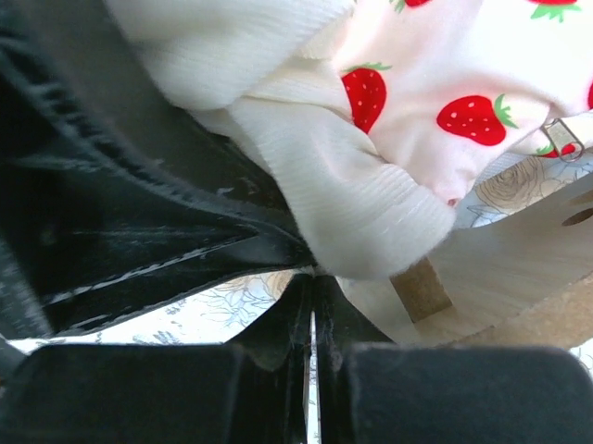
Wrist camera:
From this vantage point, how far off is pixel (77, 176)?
7.5 cm

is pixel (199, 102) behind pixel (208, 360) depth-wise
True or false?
True

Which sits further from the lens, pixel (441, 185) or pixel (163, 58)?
Pixel (441, 185)

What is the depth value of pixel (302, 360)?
6.5 cm

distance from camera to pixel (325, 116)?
8.5 cm

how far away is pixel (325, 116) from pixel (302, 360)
4.9 cm

